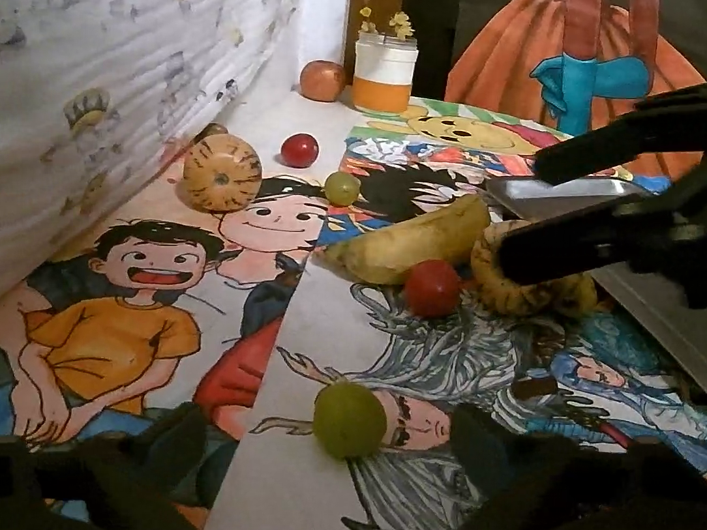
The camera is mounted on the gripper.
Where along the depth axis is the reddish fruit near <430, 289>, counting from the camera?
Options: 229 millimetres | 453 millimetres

229 millimetres

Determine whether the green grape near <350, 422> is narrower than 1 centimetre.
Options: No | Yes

No

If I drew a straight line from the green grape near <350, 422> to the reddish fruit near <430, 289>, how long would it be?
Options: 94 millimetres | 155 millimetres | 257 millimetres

94 millimetres

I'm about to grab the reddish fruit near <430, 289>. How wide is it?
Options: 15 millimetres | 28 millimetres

28 millimetres

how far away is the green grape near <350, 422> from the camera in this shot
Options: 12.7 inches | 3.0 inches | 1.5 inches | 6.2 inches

6.2 inches

